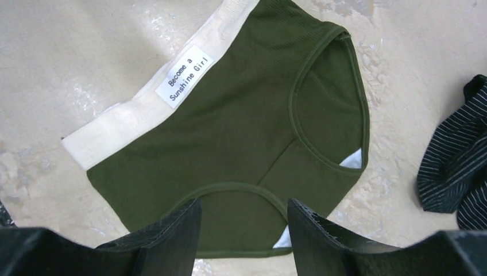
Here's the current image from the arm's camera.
Euclidean distance, fingertips → the printed label located at (185, 74), in centimetres?
Answer:
16.7 cm
Euclidean distance, fingertips → the garment located at (249, 148), in centimetres?
Answer:
12.4 cm
